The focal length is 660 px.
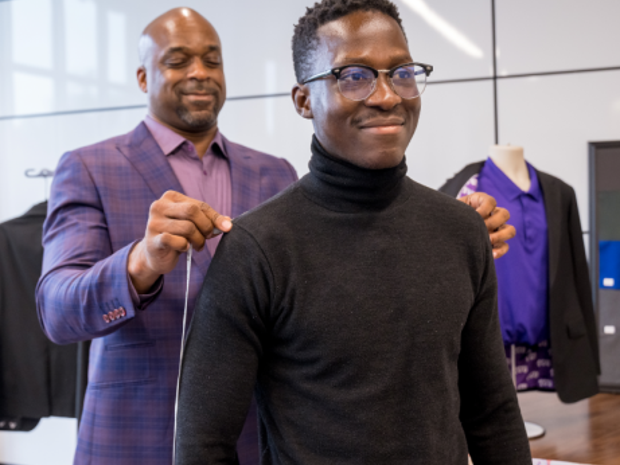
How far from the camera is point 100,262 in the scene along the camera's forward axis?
1.20 m

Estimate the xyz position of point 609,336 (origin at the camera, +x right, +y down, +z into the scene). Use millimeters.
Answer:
(1134, 395, 2554)

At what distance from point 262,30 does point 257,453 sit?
2181 mm

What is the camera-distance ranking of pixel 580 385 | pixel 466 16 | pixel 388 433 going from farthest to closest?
pixel 466 16 → pixel 580 385 → pixel 388 433

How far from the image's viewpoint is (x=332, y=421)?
3.25ft

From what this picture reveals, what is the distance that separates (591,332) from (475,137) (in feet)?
3.06

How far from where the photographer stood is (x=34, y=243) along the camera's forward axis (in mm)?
2874

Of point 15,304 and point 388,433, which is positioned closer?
point 388,433

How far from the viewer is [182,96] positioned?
1566 mm

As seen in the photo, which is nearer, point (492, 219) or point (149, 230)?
point (149, 230)

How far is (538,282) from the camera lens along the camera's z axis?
85.4 inches

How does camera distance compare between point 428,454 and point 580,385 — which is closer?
point 428,454

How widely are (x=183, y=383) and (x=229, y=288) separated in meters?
0.17

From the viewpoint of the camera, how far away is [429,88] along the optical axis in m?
2.80

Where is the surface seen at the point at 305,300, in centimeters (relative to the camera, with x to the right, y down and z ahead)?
(-1, 10, 101)

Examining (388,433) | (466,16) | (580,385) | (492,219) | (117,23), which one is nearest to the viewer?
(388,433)

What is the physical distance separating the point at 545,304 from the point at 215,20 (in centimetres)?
199

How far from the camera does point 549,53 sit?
104 inches

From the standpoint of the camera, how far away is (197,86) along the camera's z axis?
156cm

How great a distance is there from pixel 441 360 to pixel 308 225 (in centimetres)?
30

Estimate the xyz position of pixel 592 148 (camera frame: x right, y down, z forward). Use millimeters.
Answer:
(1083, -324, 2580)

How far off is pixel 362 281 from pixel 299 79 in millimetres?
356

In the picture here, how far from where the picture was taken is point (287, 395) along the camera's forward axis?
1023 mm
